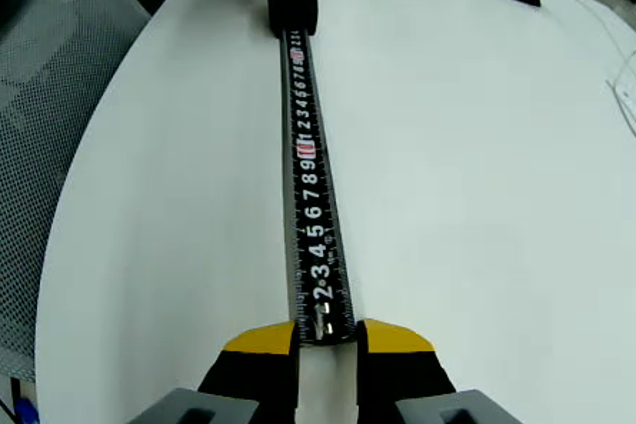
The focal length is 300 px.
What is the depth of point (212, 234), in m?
0.15
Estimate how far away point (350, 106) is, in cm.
20.5
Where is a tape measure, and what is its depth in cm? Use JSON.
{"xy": [326, 321], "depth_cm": 11.6}
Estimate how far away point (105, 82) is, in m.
0.26
